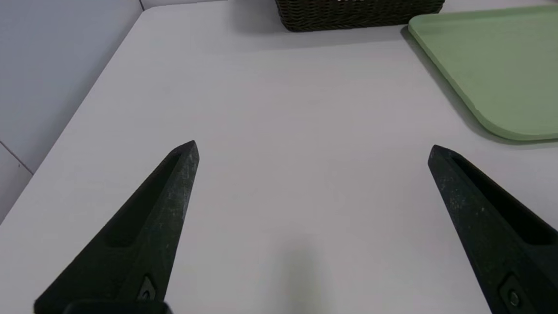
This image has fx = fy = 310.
how far away is the green tray at pixel (511,59) from the camera in this shot
Approximately 35.9 cm.
Can you tell how far the surface at (320,65) is from the camera?
Approximately 38.7 cm.
Find the depth of the surface at (104,83).
Approximately 39.6 cm.
Between the surface at (338,131) and the surface at (480,58), which is further from where the shot was taken?
The surface at (480,58).
Give me the range from the camera to the surface at (4,116).
Approximately 28.0 cm.
If you stretched a string from the surface at (104,83) straight to the surface at (272,110), how long would it be?
Approximately 22.6 cm.
